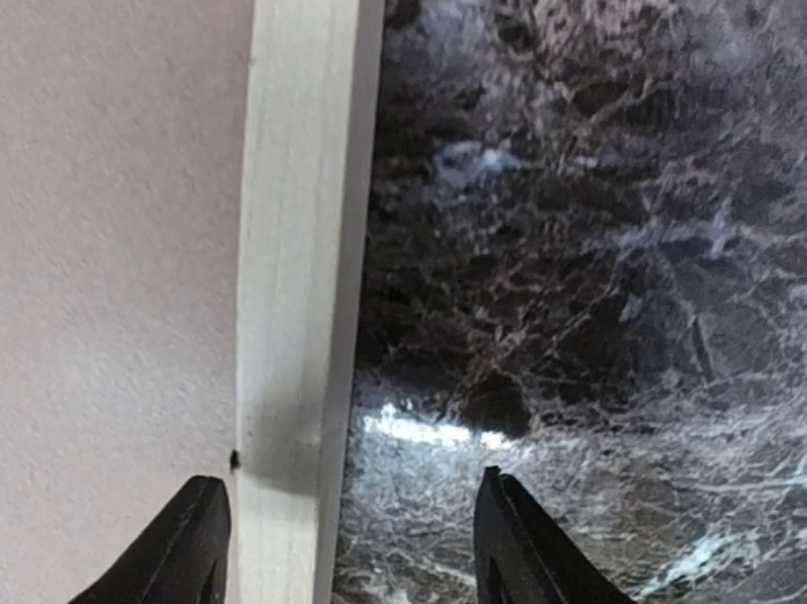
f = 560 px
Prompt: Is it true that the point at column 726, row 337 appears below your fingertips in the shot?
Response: No.

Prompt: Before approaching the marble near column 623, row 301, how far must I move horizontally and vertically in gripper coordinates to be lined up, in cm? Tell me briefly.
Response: It's 5.8 centimeters right and 2.5 centimeters up.

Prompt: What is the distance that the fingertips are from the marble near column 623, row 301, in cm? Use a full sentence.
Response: The straight-line distance between the gripper tips and the marble near column 623, row 301 is 6.9 centimeters.

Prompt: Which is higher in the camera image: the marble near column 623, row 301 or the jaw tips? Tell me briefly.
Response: In the camera image, the marble near column 623, row 301 appears higher than the jaw tips.

